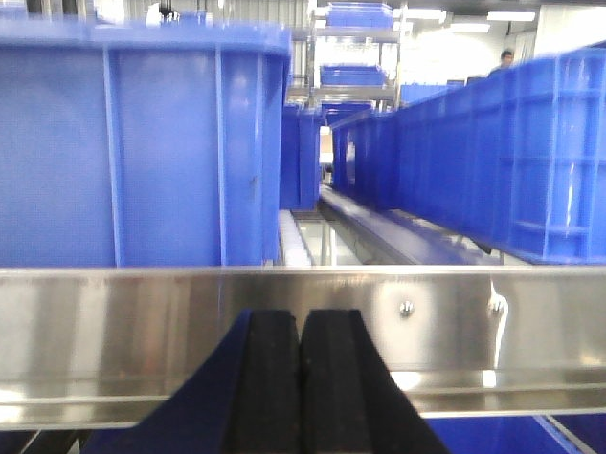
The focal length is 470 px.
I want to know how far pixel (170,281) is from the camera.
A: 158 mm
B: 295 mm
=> B
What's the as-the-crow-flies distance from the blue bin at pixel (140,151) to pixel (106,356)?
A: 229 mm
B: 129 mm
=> B
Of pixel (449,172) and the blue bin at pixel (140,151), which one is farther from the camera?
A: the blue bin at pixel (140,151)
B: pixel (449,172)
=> B
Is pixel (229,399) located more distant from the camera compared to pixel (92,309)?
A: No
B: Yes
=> A
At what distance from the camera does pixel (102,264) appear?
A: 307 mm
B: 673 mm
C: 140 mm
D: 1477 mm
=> A
